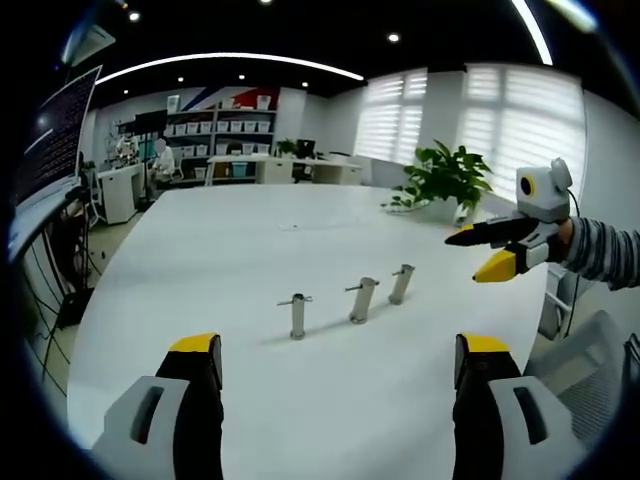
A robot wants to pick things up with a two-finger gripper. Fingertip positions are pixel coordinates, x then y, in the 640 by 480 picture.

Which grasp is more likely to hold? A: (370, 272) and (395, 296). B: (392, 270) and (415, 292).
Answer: B

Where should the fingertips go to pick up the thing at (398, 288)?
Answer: [[382, 278], [419, 283]]

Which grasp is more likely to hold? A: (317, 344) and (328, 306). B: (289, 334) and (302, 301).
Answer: B

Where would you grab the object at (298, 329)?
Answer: [[266, 308], [321, 324]]

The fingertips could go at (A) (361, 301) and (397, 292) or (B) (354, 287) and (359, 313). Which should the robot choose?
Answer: B

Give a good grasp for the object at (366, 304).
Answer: [[340, 290], [384, 309]]

